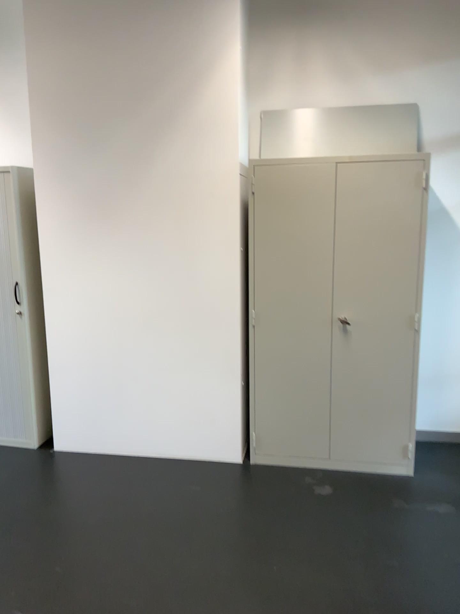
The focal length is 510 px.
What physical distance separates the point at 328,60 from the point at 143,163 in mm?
1370

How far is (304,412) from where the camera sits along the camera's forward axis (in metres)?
3.16

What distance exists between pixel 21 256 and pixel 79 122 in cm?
94

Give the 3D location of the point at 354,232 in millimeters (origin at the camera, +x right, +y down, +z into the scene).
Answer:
(719, -386, 2920)

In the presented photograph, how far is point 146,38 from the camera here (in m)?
2.96

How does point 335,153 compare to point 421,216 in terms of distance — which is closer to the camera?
point 421,216

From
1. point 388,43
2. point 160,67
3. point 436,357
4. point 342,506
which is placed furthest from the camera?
point 436,357

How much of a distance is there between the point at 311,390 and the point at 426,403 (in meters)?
0.96

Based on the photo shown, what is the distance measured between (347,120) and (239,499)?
242cm

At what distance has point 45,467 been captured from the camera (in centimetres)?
327

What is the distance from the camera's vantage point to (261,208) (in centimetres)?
298

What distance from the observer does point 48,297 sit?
334 centimetres

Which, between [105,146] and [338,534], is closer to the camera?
[338,534]

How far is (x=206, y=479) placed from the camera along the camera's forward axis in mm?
3088

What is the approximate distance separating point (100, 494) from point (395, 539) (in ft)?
5.29

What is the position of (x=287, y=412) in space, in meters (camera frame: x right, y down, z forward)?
(0.36, 0.70, 3.18)

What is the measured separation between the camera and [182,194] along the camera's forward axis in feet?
10.1

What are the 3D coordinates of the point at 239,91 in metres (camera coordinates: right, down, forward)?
(0.06, -1.21, 2.95)

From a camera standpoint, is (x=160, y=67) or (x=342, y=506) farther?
(x=160, y=67)

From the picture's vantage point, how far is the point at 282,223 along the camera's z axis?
298 centimetres

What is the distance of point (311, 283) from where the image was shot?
3010mm

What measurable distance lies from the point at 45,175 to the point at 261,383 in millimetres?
1877

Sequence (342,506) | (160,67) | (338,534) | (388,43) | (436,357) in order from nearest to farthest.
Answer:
(338,534), (342,506), (160,67), (388,43), (436,357)
